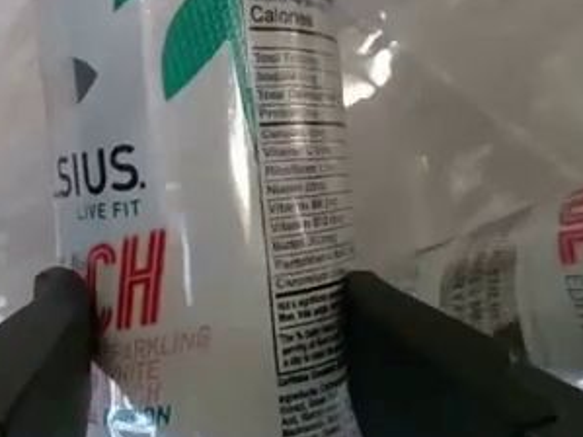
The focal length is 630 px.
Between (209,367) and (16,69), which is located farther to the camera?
(16,69)

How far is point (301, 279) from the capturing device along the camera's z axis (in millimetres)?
100

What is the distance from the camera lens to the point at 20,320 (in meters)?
0.078

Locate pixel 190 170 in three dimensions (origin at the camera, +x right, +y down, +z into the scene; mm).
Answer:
(-16, -7, 95)

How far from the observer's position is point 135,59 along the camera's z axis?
0.094 metres

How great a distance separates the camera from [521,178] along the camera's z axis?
18.2 cm

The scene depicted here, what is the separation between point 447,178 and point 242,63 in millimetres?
94

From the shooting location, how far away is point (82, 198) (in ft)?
0.320

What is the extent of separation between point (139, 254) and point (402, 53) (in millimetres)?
104

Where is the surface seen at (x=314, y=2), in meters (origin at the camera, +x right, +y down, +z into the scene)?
(0.003, -0.036, 0.105)

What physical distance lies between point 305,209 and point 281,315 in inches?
0.66

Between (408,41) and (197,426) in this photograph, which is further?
(408,41)

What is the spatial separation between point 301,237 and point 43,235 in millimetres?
79

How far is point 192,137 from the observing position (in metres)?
0.095

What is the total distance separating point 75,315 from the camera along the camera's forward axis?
82 millimetres

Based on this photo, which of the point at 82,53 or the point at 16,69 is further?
the point at 16,69

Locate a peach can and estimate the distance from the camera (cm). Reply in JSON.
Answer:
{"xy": [184, 133], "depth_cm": 9.5}

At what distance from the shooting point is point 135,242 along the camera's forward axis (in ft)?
0.310
